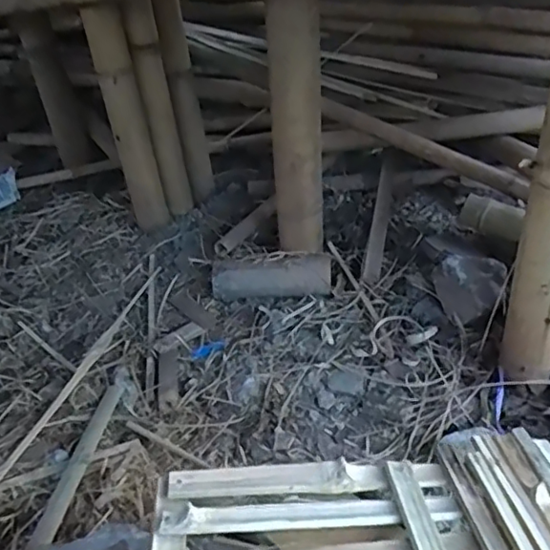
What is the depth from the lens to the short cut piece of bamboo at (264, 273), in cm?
130.1
